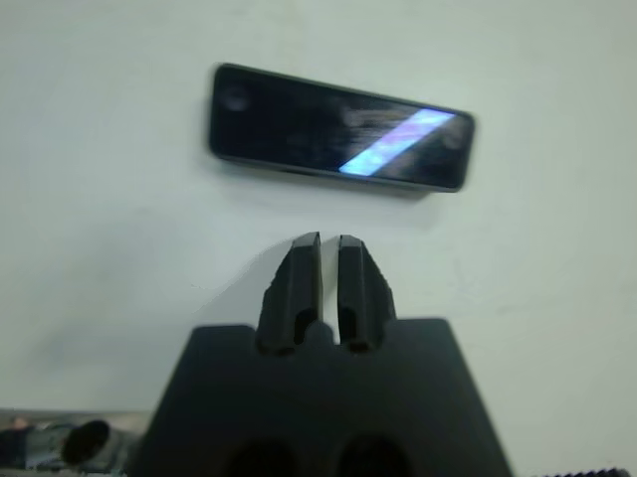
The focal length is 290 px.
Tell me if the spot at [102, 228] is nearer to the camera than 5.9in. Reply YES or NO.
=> YES.
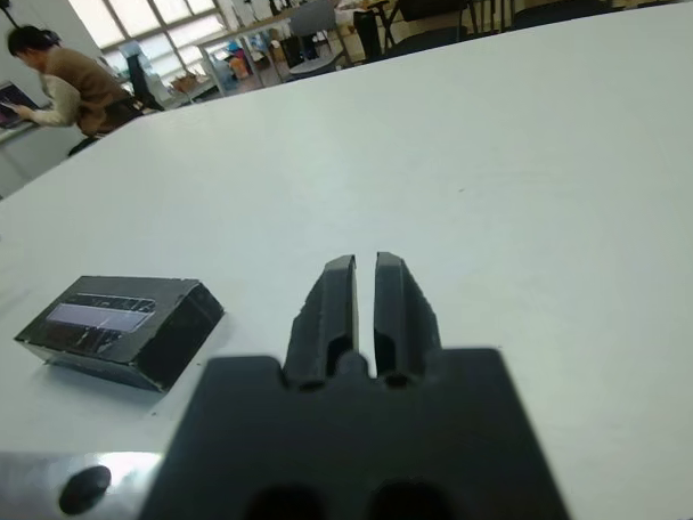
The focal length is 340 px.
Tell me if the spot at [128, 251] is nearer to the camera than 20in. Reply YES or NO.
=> YES.
